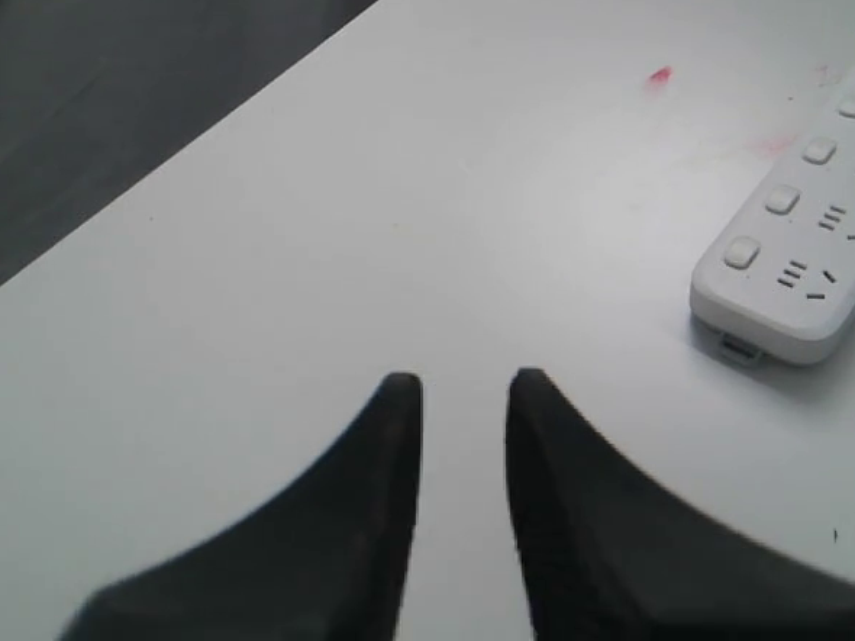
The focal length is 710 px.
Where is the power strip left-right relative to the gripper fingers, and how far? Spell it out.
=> right by eighteen centimetres
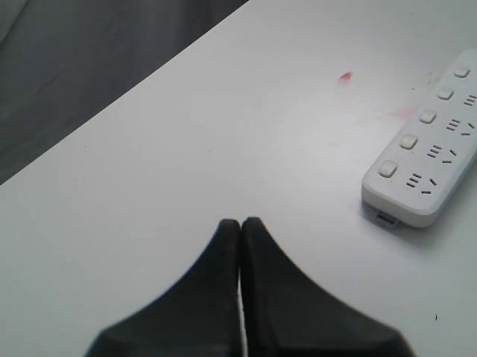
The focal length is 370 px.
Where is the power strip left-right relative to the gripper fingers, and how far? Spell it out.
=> right by eighteen centimetres
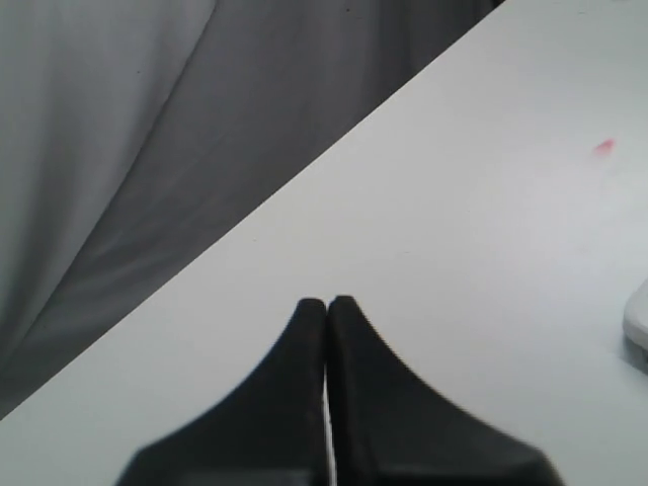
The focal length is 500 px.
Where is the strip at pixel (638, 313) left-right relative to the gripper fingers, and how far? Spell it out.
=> right by twenty-one centimetres
